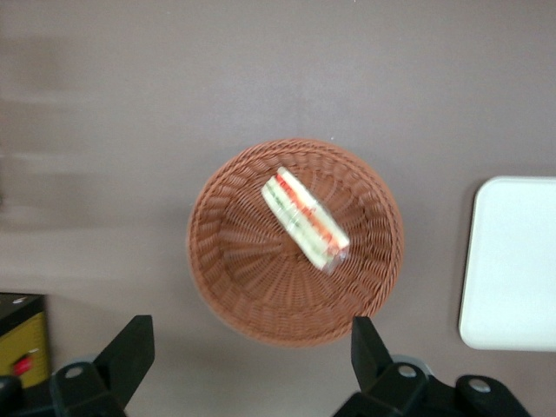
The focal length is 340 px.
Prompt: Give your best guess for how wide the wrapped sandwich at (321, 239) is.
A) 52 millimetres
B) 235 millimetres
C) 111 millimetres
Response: A)

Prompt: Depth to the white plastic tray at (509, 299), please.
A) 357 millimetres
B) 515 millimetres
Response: B)

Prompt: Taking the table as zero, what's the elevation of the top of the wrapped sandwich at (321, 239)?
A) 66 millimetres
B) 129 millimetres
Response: B)

